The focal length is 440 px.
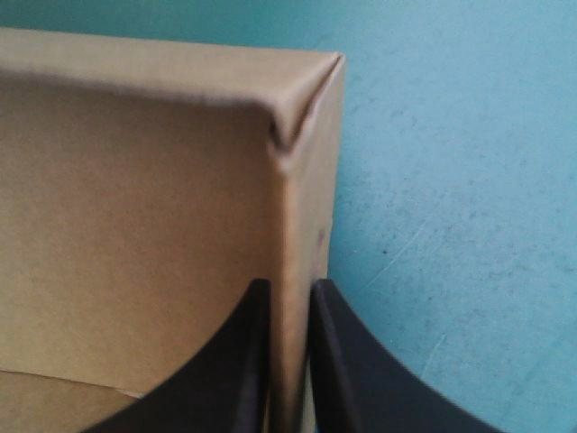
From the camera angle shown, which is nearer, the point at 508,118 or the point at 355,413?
the point at 355,413

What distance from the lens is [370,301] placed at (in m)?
0.219

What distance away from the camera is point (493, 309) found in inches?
8.34

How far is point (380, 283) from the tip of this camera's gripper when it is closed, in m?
0.107

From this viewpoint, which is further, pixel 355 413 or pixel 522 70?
pixel 522 70

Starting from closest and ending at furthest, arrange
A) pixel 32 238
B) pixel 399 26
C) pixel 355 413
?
pixel 355 413
pixel 32 238
pixel 399 26

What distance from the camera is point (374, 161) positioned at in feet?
0.739

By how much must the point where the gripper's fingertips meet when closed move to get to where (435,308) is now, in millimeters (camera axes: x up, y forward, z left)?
(-22, 92, -69)

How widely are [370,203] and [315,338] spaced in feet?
0.422

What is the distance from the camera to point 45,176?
0.554ft

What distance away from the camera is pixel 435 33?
9.00 inches

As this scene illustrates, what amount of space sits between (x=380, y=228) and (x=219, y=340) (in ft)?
0.484

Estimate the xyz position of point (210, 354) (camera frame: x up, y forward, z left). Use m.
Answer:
(-0.029, 0.082, 0.014)

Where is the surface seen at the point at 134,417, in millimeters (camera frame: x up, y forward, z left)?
(-30, 61, 21)

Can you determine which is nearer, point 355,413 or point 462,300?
point 355,413

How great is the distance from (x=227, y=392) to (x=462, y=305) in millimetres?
173

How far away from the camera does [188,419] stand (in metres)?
0.061

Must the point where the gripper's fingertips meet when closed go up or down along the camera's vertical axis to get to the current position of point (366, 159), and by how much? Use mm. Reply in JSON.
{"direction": "up", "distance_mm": 50}

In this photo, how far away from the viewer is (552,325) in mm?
208

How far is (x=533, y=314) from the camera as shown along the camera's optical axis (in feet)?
0.688

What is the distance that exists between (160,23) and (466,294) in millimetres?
212

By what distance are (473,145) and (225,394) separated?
190 mm

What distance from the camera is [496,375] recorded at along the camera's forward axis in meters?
0.209

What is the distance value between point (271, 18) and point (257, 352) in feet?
0.653

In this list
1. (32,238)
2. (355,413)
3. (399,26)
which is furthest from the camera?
(399,26)

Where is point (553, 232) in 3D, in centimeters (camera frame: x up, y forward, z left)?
(-1.7, 21.2, -12.5)

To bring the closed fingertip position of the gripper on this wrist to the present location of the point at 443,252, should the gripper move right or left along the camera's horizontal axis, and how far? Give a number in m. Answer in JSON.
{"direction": "right", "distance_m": 0.074}
